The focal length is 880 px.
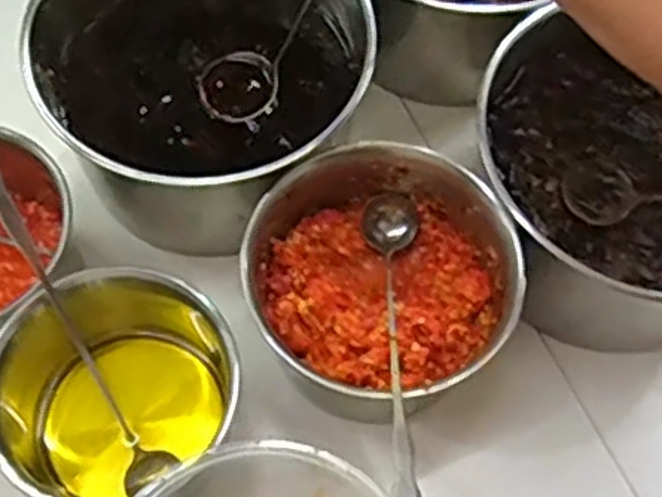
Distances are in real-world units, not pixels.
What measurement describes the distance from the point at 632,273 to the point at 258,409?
27.2 cm

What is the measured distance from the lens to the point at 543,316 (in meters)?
0.603

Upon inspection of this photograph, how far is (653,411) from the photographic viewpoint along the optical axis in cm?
59.7

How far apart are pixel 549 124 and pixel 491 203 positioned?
0.391 feet

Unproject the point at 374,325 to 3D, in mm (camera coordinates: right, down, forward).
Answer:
(27, 48, 554)

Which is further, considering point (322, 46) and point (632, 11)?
point (322, 46)

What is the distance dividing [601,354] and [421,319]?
14.5cm

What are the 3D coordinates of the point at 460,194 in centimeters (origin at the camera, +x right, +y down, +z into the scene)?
(8.0, -3.4, 54.4)

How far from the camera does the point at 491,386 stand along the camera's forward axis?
22.90 inches

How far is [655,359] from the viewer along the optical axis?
0.610 meters

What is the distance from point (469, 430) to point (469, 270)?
10.5 centimetres

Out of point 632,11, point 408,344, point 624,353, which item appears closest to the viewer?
point 632,11

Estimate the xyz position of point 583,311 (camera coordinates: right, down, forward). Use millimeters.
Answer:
(171, 43, 595)

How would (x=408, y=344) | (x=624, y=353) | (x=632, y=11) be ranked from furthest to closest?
(x=624, y=353) > (x=408, y=344) > (x=632, y=11)

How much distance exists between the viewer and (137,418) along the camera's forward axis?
0.576 m

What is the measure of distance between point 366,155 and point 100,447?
9.86 inches

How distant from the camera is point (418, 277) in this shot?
1.899 feet

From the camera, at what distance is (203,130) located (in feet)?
1.936

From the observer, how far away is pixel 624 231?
62.2 centimetres

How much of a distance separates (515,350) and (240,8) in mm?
310

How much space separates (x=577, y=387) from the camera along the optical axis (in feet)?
1.956

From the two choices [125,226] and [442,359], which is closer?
[442,359]
